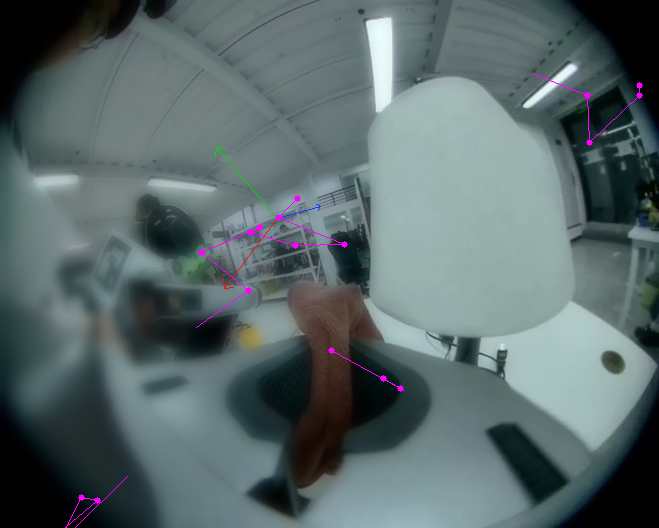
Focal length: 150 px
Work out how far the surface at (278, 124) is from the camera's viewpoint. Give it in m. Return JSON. {"value_m": 1.55}
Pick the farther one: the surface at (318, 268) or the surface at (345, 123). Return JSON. {"value": "surface at (318, 268)"}
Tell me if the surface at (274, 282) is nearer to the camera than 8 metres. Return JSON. {"value": true}
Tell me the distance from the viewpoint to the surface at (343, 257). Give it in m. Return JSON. {"value_m": 2.45}
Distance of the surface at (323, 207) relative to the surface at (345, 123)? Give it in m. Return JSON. {"value_m": 5.20}
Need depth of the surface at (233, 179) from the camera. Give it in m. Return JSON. {"value_m": 2.75}
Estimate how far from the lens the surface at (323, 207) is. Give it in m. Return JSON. {"value_m": 7.21}
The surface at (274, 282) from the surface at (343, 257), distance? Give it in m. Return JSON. {"value_m": 2.04}
